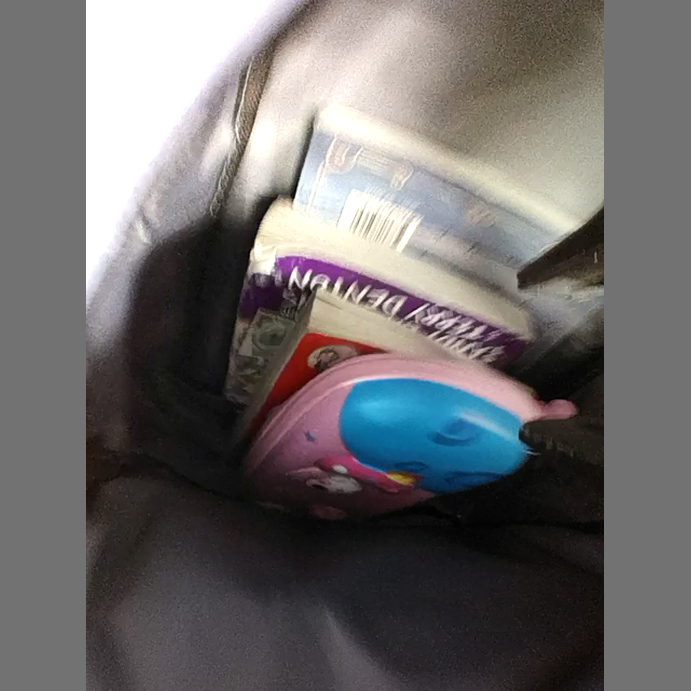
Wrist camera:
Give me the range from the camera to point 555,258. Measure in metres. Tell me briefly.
Roughly 0.072 m.
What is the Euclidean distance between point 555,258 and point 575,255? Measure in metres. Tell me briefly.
approx 0.007 m
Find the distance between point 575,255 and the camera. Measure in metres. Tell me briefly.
It's 0.065 m away.
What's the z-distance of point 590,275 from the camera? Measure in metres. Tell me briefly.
Its depth is about 0.076 m.
